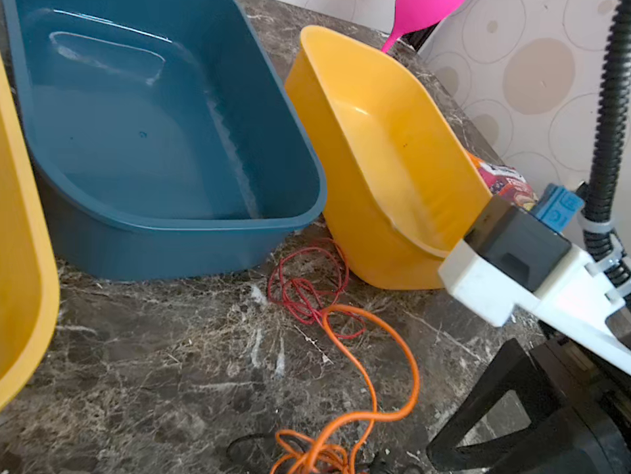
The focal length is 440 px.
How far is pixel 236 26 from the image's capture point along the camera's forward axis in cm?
34.7

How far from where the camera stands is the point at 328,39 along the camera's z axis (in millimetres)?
421

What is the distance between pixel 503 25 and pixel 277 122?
1.926 feet

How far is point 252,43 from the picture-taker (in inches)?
13.10

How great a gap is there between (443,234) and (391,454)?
21.8 centimetres

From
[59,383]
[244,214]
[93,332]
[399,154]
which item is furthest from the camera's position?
[399,154]

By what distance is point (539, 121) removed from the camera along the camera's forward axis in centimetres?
70.7

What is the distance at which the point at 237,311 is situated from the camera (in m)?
0.27

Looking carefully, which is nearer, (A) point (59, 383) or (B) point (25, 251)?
(B) point (25, 251)

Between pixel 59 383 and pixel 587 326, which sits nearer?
pixel 587 326

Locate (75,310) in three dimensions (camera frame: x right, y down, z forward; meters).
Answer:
(-0.121, 0.035, 0.217)

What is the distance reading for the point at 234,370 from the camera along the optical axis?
9.67 inches

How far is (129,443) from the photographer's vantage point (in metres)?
0.20

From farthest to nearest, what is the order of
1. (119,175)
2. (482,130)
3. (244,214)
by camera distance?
(482,130)
(244,214)
(119,175)

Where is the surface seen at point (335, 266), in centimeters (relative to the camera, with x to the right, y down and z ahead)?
(1.5, 2.2, 34.0)

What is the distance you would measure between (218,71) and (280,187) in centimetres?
12.6

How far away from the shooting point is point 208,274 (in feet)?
0.87

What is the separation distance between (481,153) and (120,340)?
56.8cm

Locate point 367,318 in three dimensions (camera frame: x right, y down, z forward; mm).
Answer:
(38, 57, 328)

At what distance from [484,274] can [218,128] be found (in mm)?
245

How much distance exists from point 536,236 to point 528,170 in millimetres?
616

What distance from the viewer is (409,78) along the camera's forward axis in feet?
1.55
